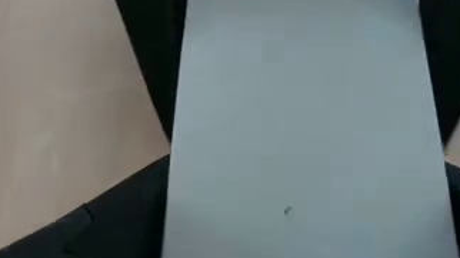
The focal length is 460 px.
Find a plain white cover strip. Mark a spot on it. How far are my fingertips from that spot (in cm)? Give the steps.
Where the fingertips would meet: at (285, 176), depth: about 11.0 cm
Plain white cover strip: at (310, 253), depth: about 7.8 cm
Forward = object depth - fingertip depth = 7.8 - 11.0 = -3.2 cm
Right of the fingertips: about 0.1 cm
Down from the fingertips: about 0.7 cm
Straight-line distance = sqrt(forward^2 + right^2 + down^2) = sqrt((-3.2)^2 + 0.1^2 + 0.7^2) = 3.3 cm
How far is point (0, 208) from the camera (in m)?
0.135
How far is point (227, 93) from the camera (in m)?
0.092
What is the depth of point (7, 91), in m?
0.151
